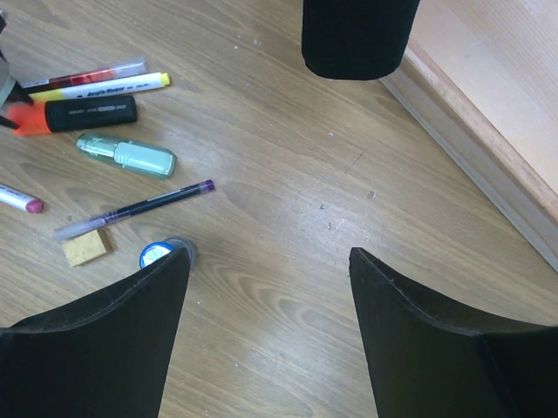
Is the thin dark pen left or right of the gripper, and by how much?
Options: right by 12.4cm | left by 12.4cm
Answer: left by 12.4cm
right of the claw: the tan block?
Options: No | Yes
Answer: No
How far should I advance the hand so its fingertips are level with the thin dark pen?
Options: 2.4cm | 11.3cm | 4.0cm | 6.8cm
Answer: 11.3cm
